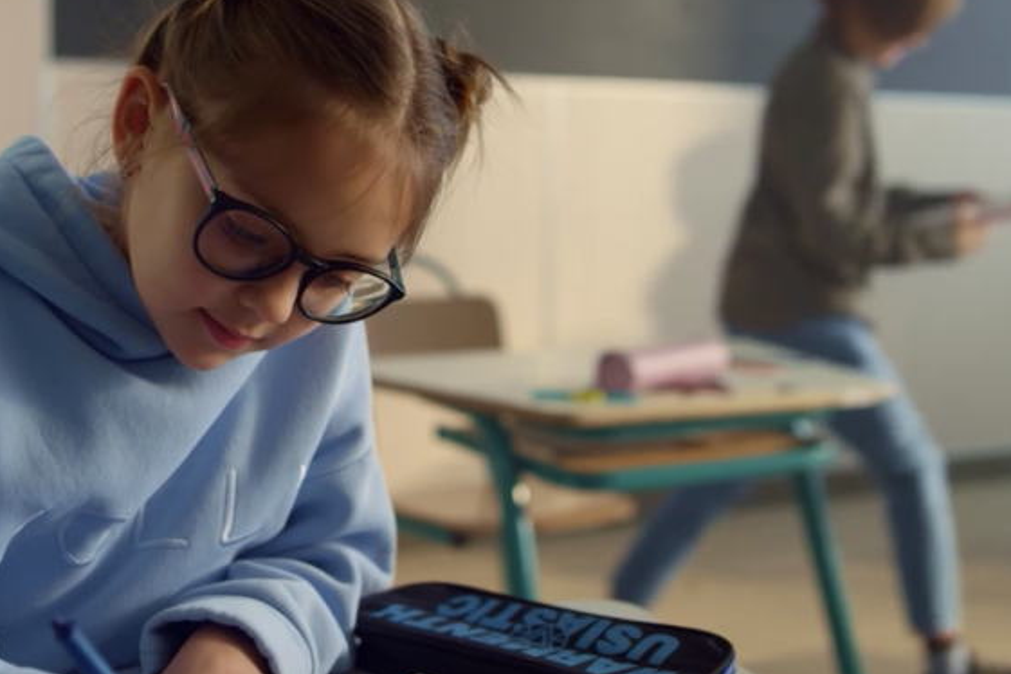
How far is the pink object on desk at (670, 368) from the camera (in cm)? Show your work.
Endpoints: (595, 373), (730, 361)
Real size ~ 19.7 cm
Size in the image = sqrt((730 - 595)**2 + (373 - 361)**2) = 136 px
Focal length ~ 1350 px
Depth = focal length * real size / size in the image = 1350 * 19.7 / 136 = 195.6 cm
